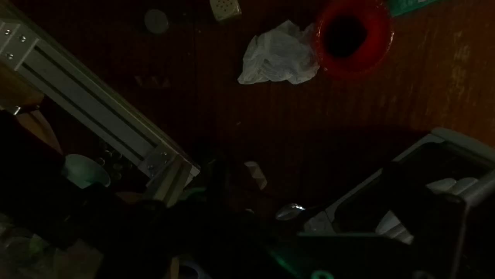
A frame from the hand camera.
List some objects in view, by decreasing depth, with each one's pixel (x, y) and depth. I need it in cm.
1. metal spoon: [290, 211], 67.9 cm
2. crumpled white tissue: [284, 52], 55.8 cm
3. round gray lid: [156, 21], 53.0 cm
4. red plastic cup: [373, 15], 52.7 cm

